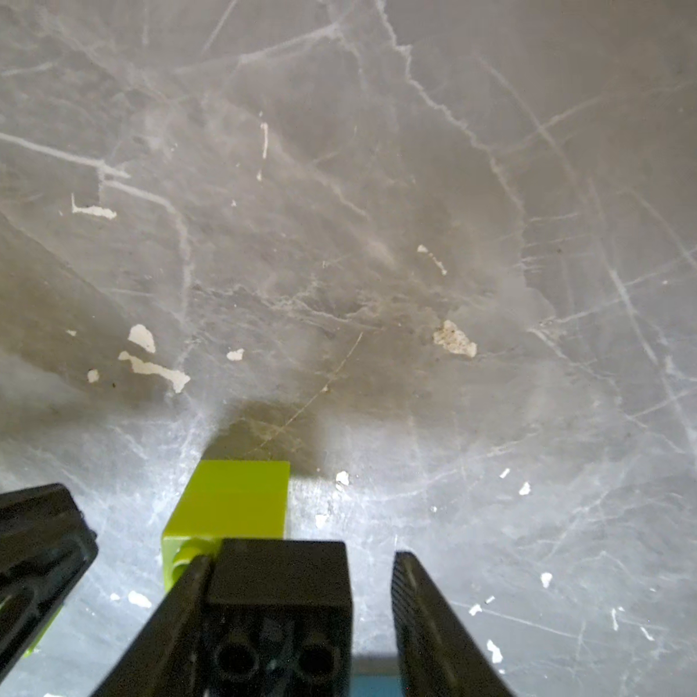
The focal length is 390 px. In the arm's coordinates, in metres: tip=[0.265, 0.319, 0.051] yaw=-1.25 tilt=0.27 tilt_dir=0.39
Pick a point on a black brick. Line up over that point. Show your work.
Black brick: pixel (280, 579)
Spot straight below the gripper: (299, 574)
Error right in the image ≈ -0.004 m
Error up in the image ≈ 0.011 m
Image right, in the arm's axes = (cos(yaw), sin(yaw)) = (cos(-1.25), sin(-1.25)) = (0.315, -0.949)
Image up, in the arm's axes = (-sin(yaw), cos(yaw)) = (0.949, 0.315)
Move = error right × image right + error up × image up = -0.004 × (0.315, -0.949) + 0.011 × (0.949, 0.315) = (0.009, 0.007) m
New position = tip + move = (0.265, 0.319) + (0.009, 0.007) = (0.274, 0.326) m
Distance to move = √(0.009² + 0.007²) = 0.011 m
Lined up already (within 0.02 m)? 0.011 < 0.02, so yes
